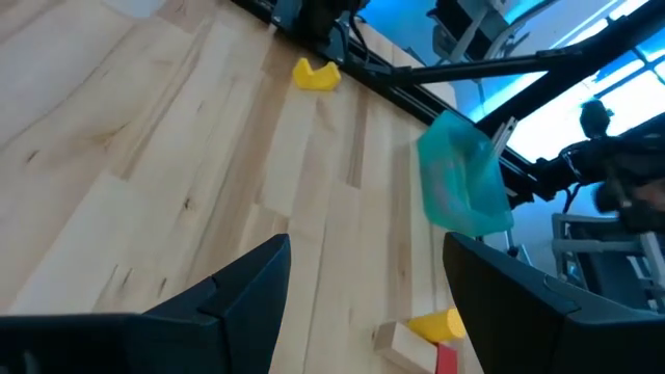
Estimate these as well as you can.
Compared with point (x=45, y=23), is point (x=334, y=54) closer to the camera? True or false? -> false
